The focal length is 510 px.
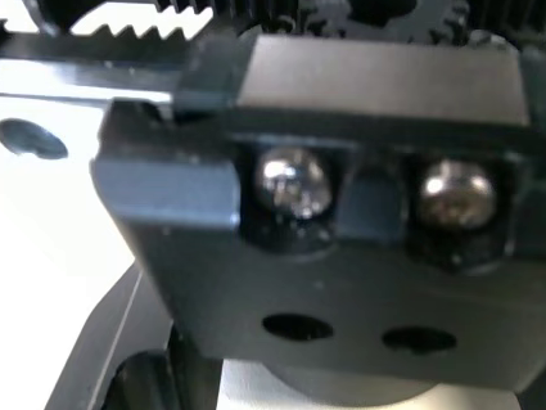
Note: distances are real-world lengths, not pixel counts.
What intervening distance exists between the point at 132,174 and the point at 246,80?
0.042ft

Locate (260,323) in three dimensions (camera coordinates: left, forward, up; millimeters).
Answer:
(1, 56, -13)

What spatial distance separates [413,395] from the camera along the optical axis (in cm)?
8.7

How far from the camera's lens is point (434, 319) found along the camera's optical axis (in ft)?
0.170

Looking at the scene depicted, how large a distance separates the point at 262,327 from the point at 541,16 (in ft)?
0.173

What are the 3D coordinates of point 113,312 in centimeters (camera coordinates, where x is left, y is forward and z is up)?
(2.0, 6.7, -1.4)

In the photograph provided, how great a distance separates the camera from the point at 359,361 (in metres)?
0.062

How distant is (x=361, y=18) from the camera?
0.196 ft

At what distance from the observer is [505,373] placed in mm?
62

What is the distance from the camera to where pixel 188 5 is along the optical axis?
6.7 centimetres

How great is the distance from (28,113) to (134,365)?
3.1 centimetres

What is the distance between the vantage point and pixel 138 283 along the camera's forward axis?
0.233ft

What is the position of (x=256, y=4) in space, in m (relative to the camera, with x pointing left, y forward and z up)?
(0.002, 0.066, 0.027)

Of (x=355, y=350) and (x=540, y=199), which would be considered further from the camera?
(x=355, y=350)

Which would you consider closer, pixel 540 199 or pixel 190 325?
pixel 540 199

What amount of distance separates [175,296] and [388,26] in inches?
1.49

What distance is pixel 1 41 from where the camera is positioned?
6.2cm

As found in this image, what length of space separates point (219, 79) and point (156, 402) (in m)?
0.043

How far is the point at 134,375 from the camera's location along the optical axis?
0.205ft

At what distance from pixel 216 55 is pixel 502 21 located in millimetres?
41
